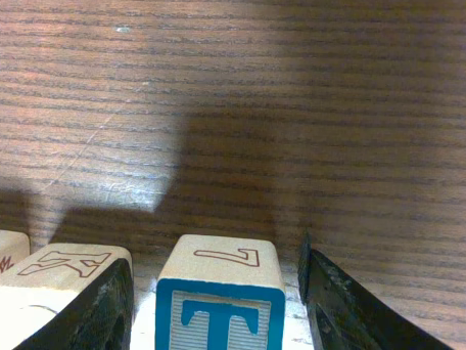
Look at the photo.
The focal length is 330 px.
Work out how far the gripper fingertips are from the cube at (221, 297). The fingertips are 2.1 cm from the cube at (221, 297).
